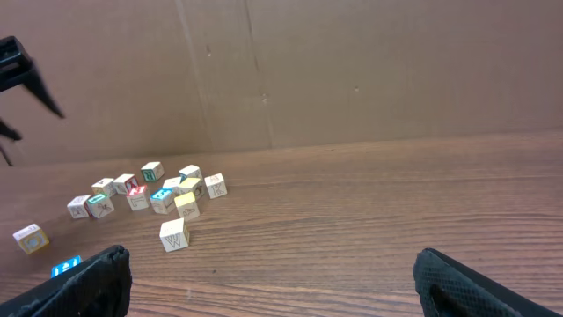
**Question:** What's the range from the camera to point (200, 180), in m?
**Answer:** Roughly 0.501 m from the viewpoint.

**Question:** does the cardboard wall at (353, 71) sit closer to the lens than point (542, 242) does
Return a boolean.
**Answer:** false

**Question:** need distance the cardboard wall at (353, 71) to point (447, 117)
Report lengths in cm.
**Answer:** Around 20.7 cm, point to point.

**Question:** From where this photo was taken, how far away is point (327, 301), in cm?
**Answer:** I'd say 28.5 cm.

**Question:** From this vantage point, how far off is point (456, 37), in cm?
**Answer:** Point (456, 37) sits about 49.9 cm away.

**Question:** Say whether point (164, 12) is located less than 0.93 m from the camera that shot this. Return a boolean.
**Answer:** true

